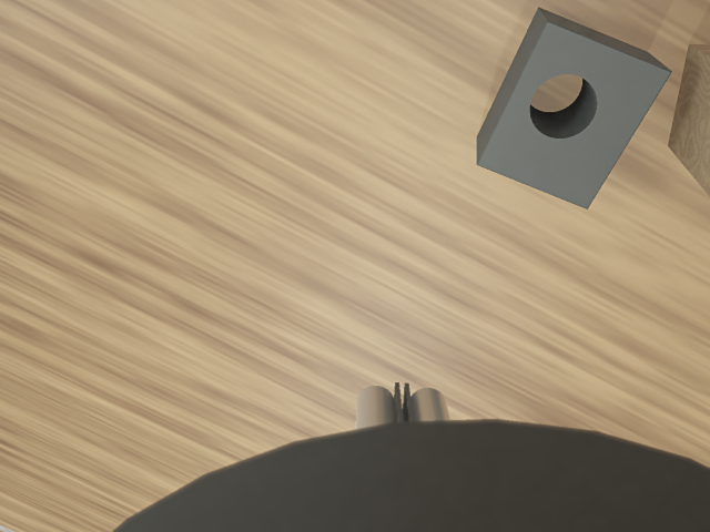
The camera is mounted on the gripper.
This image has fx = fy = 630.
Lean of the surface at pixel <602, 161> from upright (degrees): 90
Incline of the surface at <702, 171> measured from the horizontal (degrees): 90
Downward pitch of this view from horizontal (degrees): 59
